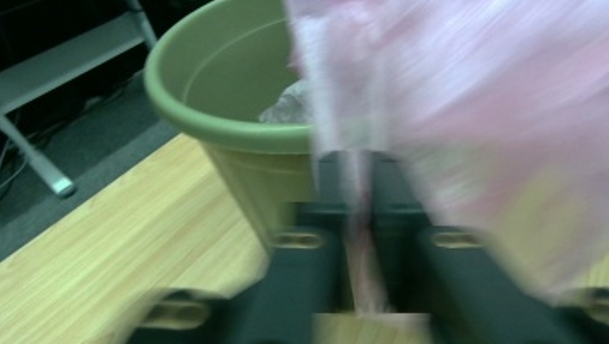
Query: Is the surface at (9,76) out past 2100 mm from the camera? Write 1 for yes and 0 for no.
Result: 0
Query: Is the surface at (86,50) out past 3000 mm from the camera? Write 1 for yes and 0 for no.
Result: 0
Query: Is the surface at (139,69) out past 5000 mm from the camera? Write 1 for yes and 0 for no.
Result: 0
